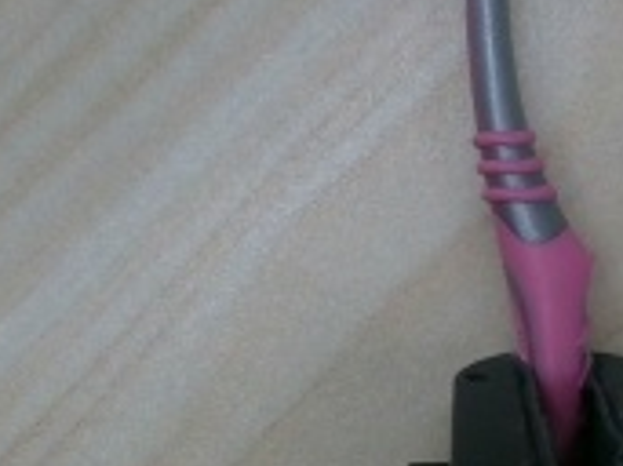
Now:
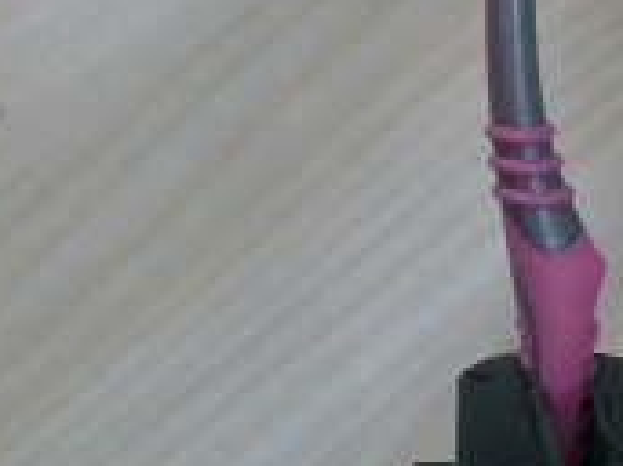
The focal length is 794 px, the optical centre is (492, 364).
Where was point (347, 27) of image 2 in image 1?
out of view
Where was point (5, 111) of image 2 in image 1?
out of view
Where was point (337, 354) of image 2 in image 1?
[129, 128]
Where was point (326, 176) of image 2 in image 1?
out of view
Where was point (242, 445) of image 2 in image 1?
out of view
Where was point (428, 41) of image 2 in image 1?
out of view
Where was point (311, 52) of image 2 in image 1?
out of view
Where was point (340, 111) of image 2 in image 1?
out of view
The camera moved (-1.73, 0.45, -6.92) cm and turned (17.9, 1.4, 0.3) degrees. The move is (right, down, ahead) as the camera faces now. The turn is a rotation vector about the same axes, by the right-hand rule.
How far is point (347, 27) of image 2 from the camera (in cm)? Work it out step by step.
Same point in image 1: out of view, so can't triangulate
Estimated depth ~ 19.5 cm
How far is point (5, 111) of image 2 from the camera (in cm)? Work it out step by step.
Same point in image 1: out of view, so can't triangulate
Estimated depth ~ 19.4 cm
